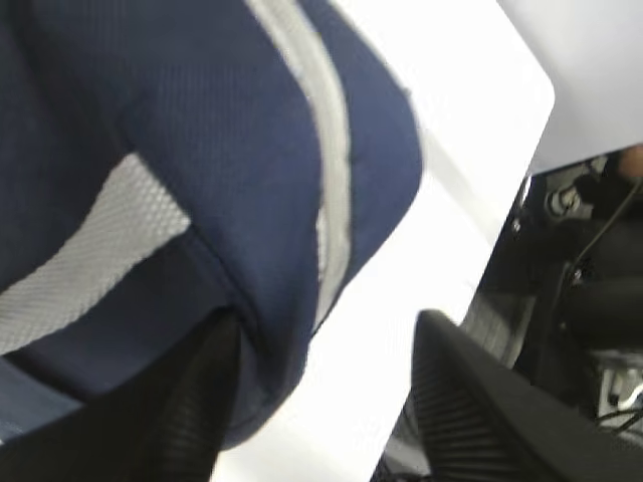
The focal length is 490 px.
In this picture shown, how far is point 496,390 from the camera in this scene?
0.08 meters

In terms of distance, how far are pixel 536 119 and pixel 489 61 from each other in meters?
0.10

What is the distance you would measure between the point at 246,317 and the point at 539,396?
68 mm

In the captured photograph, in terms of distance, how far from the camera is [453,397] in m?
0.09

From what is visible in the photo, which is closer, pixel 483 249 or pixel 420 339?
pixel 420 339

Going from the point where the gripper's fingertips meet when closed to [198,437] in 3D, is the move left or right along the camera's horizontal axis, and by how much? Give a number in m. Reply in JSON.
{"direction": "left", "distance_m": 0.024}

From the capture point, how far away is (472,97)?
57.0 cm

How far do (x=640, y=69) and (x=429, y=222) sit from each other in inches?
13.31

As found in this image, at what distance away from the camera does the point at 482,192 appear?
1.792ft

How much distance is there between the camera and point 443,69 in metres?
0.55

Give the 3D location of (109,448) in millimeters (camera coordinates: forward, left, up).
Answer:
(61, 26, -27)

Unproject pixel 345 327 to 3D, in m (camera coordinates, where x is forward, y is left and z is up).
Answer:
(0.410, -0.019, -0.086)

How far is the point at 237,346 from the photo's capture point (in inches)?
4.49

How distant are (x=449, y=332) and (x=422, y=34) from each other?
502mm

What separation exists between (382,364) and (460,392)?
347mm

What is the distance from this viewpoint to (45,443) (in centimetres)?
6.2

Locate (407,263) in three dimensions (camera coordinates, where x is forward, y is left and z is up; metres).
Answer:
(0.464, -0.080, -0.037)

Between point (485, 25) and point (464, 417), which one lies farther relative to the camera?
point (485, 25)

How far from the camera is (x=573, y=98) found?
2.125 ft

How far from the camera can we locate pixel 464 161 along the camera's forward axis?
21.25 inches

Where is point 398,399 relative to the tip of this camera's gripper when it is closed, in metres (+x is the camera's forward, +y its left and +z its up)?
(0.303, -0.063, -0.117)

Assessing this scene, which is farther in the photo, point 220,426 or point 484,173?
point 484,173

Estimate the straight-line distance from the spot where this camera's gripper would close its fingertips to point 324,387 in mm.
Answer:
284

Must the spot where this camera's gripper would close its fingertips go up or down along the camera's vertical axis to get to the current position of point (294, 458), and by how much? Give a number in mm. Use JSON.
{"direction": "down", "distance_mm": 139}

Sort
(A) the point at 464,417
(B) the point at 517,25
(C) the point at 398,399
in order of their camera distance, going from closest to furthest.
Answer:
1. (A) the point at 464,417
2. (C) the point at 398,399
3. (B) the point at 517,25

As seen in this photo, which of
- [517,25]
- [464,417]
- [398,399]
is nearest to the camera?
[464,417]

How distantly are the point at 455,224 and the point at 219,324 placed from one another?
43.9 centimetres
